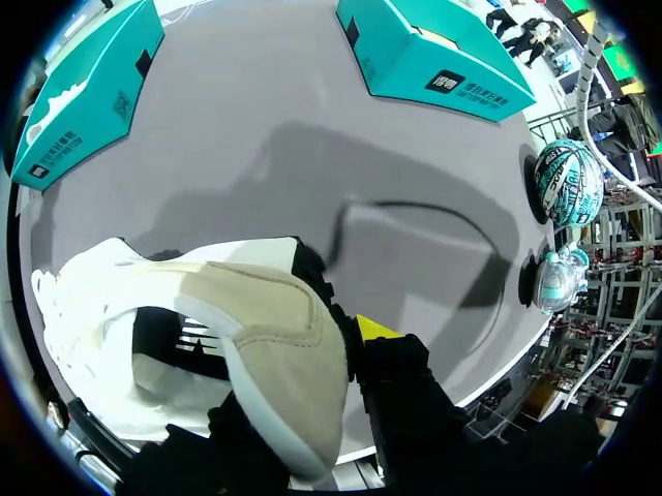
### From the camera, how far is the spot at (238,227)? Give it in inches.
9.5

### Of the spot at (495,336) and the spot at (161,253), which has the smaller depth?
spot at (161,253)

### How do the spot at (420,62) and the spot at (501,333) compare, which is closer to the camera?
spot at (420,62)

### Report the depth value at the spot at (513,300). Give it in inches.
14.1

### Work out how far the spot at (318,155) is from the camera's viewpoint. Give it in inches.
10.6

